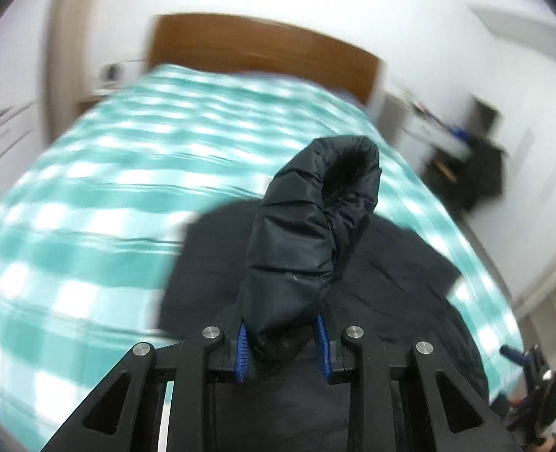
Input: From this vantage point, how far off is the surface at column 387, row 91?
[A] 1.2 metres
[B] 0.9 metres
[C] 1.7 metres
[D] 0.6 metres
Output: [C] 1.7 metres
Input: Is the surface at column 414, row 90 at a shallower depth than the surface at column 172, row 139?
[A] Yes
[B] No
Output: [B] No
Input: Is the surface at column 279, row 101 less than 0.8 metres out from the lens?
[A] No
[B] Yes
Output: [A] No
